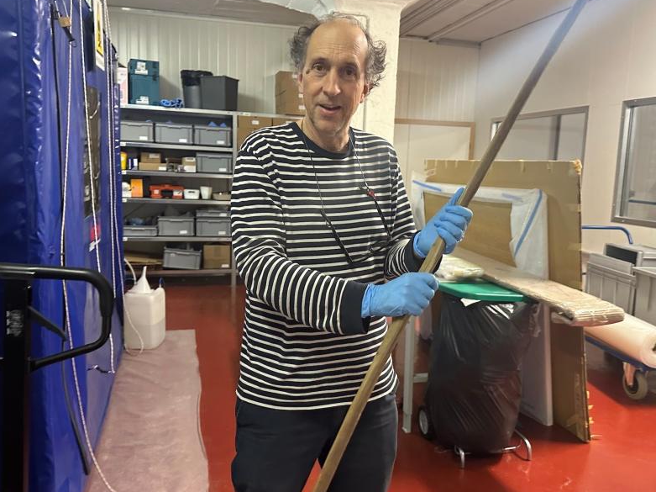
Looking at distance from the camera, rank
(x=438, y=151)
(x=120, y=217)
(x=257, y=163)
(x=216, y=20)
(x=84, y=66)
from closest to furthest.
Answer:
(x=257, y=163) → (x=84, y=66) → (x=120, y=217) → (x=216, y=20) → (x=438, y=151)

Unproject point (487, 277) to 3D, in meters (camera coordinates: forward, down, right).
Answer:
(2.52, 0.15, 0.74)

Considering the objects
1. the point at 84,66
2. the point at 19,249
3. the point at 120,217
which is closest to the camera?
the point at 19,249

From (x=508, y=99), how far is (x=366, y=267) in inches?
228

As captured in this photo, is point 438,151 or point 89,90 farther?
point 438,151

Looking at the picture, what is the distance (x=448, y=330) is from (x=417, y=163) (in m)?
4.85

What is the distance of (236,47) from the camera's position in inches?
240

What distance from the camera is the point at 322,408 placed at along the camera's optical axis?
115 cm

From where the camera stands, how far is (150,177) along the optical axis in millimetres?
5788

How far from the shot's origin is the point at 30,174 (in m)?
1.58

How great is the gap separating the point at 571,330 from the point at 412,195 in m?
1.41

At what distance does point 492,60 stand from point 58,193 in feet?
20.2

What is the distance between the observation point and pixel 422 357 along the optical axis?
375cm

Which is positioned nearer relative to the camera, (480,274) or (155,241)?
(480,274)

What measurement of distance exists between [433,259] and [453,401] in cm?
155

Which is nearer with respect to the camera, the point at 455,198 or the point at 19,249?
the point at 455,198

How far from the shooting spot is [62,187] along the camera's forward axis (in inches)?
70.4

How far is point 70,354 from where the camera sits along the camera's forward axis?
3.77 ft

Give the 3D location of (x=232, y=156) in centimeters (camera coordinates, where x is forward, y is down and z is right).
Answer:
(560, -91, -97)

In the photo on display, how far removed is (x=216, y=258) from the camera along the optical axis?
5.66 meters

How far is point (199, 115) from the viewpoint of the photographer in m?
5.71

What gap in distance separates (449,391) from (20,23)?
2043 millimetres

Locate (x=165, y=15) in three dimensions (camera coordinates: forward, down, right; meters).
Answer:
(5.84, -2.42, -1.70)
